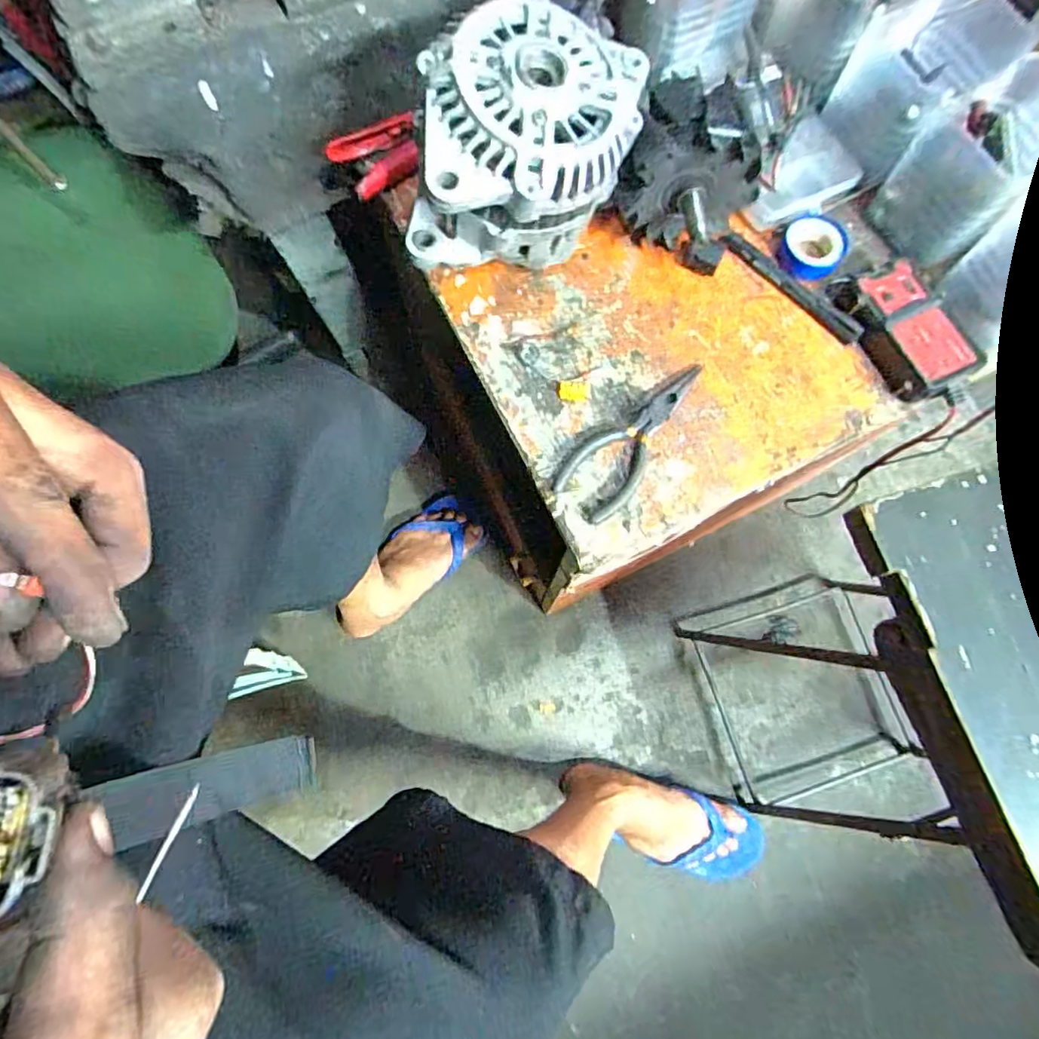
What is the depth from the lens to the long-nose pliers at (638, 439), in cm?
43.5
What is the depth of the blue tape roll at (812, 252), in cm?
47.1
